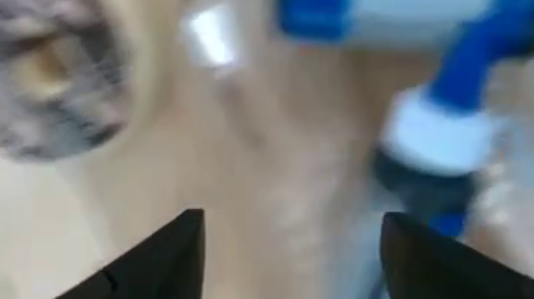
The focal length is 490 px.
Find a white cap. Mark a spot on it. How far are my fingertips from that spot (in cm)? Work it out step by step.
Where the fingertips would meet: at (296, 231), depth ≈ 10.9 cm
White cap: at (436, 138), depth ≈ 13.5 cm
Ahead = object depth - fingertip depth = 13.5 - 10.9 = 2.6 cm
Right of the fingertips ≈ 4.1 cm
Down from the fingertips ≈ -2.1 cm
Distance = √(ahead² + right² + down²) = √(2.6² + 4.1² + (-2.1)²) = 5.3 cm
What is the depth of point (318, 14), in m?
0.14
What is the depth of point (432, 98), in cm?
13.6
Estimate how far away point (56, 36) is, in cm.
17.3
